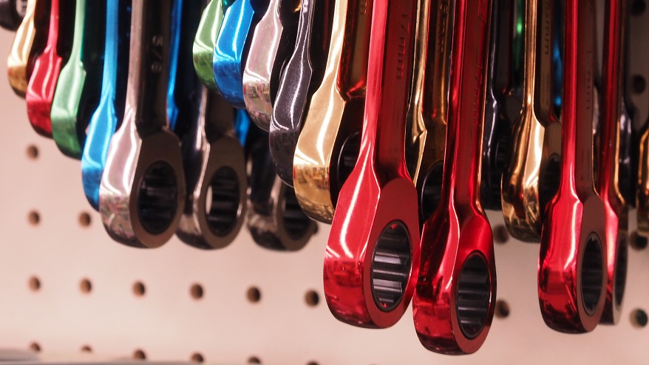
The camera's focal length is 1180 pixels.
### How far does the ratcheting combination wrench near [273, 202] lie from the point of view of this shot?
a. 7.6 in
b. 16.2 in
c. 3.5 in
b

